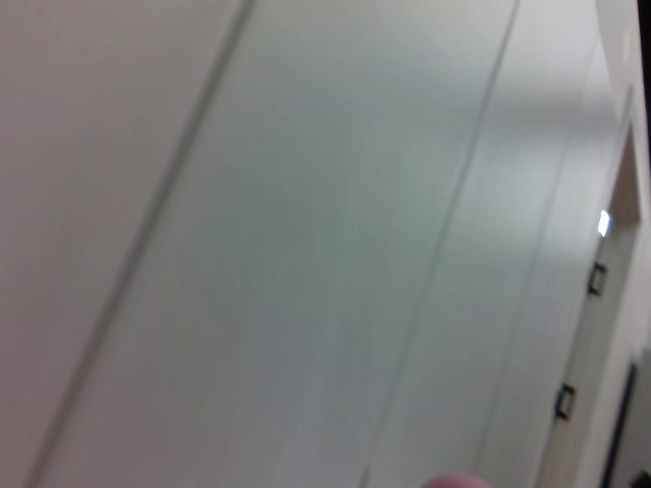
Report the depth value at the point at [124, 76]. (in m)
Estimated at 0.229 m.
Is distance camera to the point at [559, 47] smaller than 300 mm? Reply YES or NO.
NO
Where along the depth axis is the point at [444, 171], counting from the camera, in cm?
It's about 47.1 cm away.
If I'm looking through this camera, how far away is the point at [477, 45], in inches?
About 18.8 in from the camera.
